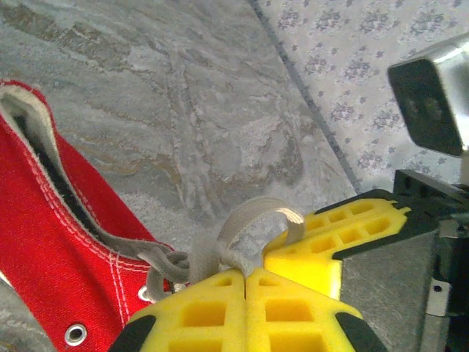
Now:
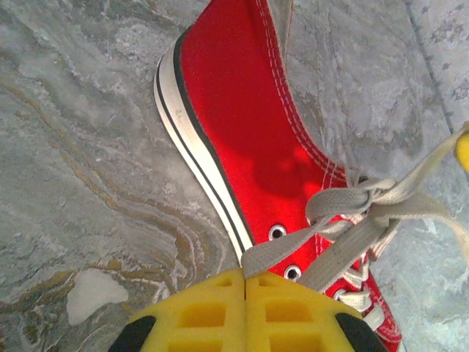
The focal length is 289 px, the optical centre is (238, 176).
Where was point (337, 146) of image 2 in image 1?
[199, 198]
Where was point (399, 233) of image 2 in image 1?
hidden
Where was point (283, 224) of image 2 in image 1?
[82, 322]
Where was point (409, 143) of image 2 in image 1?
[287, 173]
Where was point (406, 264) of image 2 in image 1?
hidden
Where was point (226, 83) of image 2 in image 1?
out of view
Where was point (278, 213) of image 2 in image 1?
[73, 312]
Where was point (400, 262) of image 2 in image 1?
hidden
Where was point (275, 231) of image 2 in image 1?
[73, 331]
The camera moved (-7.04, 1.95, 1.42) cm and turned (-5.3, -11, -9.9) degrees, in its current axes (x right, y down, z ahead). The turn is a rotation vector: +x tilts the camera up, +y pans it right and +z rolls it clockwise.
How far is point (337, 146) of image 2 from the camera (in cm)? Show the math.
In image 1: (199, 198)
Lens distortion: small
Corrected for the turn = (199, 198) rotated by (5.3, 11, 9.9) degrees = (254, 169)
Parallax in x = 254 - 337 = -83 px
Pixels from centre = 254 - 238 = 16 px
Depth = (focal length * move right - pixels from centre * move ahead) / parallax = (289 * (-7.04) - 16 * 1.42) / (-83) = (-2034.56 - 22.72) / (-83) = -2057.28 / (-83) = 24.8 cm
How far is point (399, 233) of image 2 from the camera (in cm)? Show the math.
In image 1: hidden, so can't triangulate
Depth ≈ 28.1 cm
